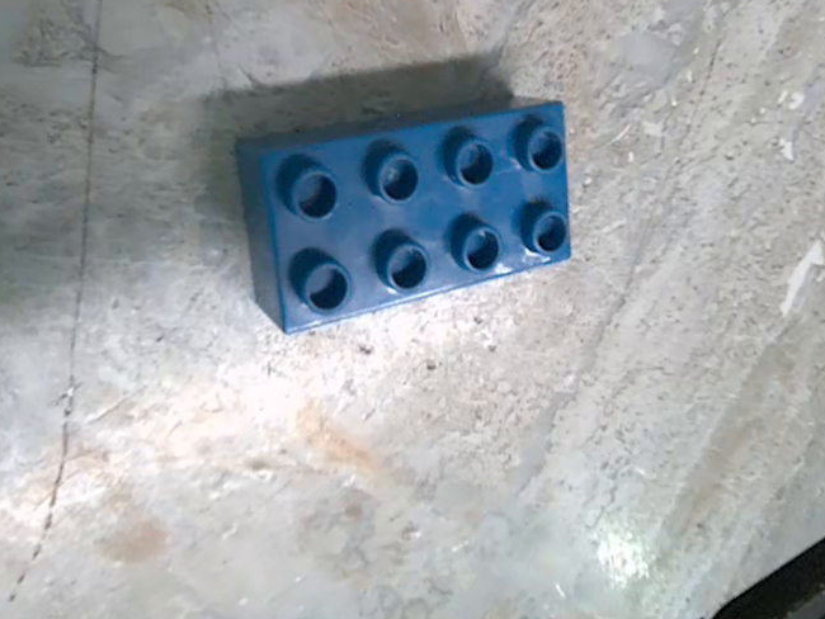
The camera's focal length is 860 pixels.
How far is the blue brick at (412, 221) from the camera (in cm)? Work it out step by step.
Actual size ≈ 3.1 cm
Opposite edges: (399, 120), (422, 297)
Size in the image = sqrt((422 - 399)^2 + (297 - 120)^2) = 178 px
Distance from the camera = focal length * actual size / size in the image = 860 * 3.1 / 178 = 15.0 cm
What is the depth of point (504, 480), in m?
0.204
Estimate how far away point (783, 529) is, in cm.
25.3
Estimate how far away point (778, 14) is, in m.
0.219
